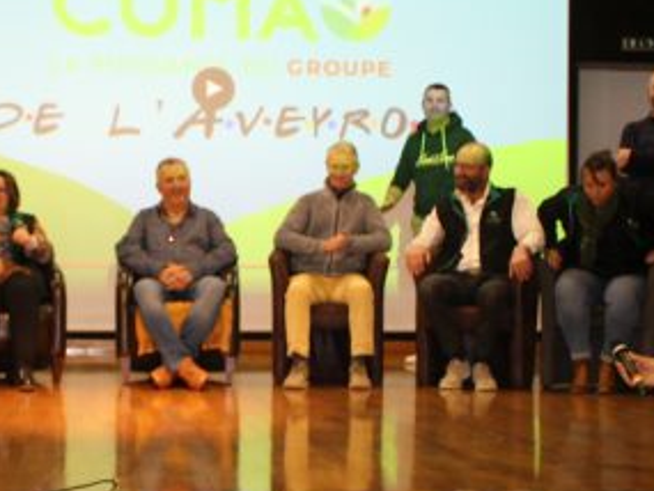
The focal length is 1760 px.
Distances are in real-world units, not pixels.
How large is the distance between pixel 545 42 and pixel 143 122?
2170 mm

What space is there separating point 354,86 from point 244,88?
0.57 metres

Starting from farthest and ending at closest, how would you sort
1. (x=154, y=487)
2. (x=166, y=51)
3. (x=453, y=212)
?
(x=166, y=51), (x=453, y=212), (x=154, y=487)

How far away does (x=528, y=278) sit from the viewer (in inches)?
282

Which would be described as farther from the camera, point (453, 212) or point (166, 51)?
point (166, 51)

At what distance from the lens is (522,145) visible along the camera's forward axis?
9.43 metres

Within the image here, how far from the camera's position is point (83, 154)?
908 cm

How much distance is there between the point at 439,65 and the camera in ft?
30.6

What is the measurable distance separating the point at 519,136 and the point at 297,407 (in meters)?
3.43

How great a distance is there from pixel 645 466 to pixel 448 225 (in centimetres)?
260

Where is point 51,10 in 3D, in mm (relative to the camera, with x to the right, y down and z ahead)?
(-1423, -1218, 9052)

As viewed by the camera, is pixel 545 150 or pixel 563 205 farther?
pixel 545 150

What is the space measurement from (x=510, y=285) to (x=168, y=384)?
4.71 ft

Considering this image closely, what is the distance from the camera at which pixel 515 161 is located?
30.9 ft

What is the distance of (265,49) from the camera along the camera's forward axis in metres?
9.20

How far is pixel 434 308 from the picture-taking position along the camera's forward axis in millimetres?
7147

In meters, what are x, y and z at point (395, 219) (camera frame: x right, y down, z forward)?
(0.36, -0.14, 9.43)

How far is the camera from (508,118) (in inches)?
371

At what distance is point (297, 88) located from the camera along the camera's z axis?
9.21 m

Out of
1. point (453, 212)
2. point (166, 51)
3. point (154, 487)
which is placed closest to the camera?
point (154, 487)

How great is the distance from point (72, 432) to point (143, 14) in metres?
4.06

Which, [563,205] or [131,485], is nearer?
[131,485]

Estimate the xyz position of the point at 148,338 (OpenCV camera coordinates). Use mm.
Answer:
(-736, 382, 7200)
